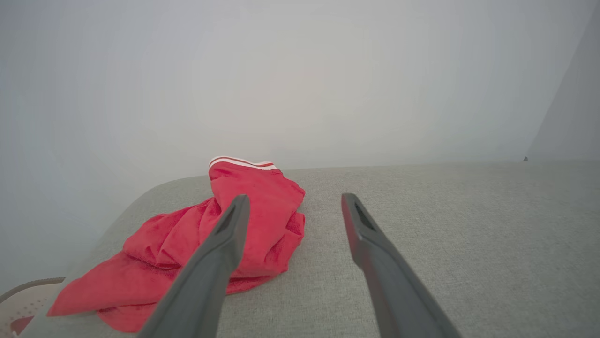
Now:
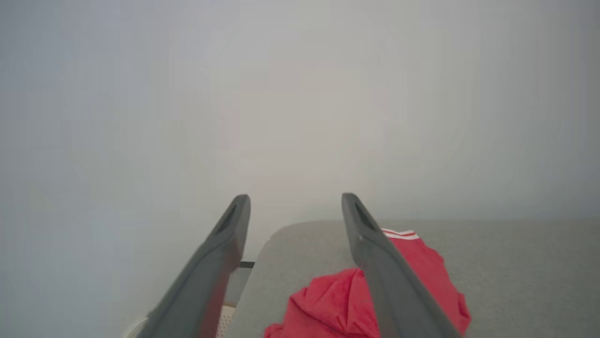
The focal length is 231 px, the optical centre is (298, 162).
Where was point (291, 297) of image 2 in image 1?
[124, 243]
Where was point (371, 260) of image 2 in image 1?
on the gripper
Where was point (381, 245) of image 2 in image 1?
on the gripper
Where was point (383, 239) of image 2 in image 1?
on the gripper
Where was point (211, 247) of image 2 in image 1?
on the gripper
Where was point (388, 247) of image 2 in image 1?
on the gripper
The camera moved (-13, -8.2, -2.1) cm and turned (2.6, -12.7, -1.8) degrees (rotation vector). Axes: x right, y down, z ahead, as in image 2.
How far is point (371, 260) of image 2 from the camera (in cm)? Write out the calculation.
Same point in image 1: it moves with the camera, so can't triangulate
Depth ≈ 7.5 cm
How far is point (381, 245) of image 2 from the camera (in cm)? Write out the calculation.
Same point in image 1: it moves with the camera, so can't triangulate
Depth ≈ 7.7 cm
